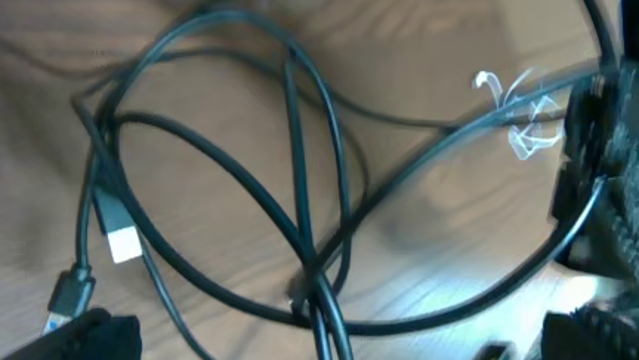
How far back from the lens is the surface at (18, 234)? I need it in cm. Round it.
26 centimeters
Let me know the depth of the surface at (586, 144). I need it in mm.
130 millimeters
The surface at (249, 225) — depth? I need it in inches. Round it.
14 inches
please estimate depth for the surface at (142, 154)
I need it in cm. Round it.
32 centimeters
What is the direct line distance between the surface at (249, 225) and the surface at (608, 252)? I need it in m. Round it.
0.26 meters
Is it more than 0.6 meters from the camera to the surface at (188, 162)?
No
